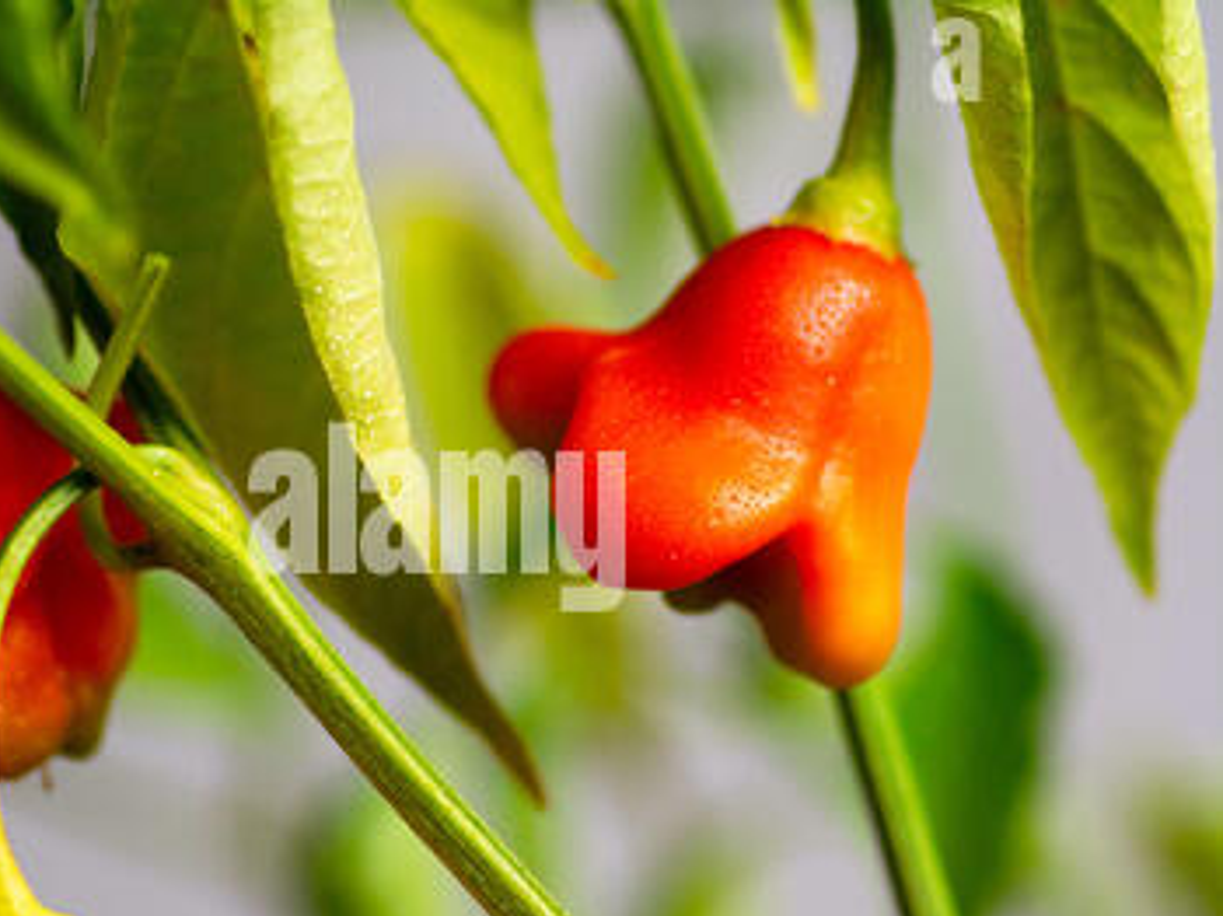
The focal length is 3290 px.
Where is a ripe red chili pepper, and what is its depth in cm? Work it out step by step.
Location: (753, 438)
Endpoints: (658, 312), (896, 634)
Size in the image = sqrt((896 - 658)**2 + (634 - 312)**2) = 400 px
Real size ~ 4.0 cm
Distance = focal length * real size / size in the image = 3290 * 4.0 / 400 = 32.9 cm
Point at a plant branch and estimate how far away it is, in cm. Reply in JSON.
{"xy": [906, 854], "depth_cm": 34.6}
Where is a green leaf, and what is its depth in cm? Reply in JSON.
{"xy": [976, 725], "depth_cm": 51.1}
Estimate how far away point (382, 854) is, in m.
0.54
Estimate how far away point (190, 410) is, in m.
0.32
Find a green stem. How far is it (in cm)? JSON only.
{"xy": [428, 795], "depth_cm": 28.4}
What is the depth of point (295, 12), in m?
0.29
